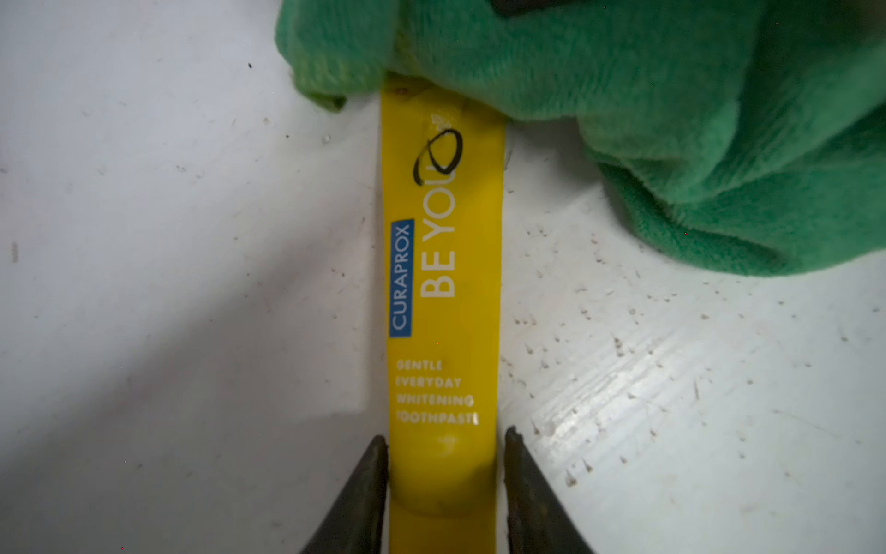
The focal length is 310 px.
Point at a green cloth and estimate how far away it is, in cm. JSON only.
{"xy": [724, 99], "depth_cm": 5.5}
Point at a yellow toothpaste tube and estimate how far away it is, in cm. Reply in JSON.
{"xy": [441, 131], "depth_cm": 9.3}
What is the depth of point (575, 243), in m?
0.101
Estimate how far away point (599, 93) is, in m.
0.061
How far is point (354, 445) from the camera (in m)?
0.100
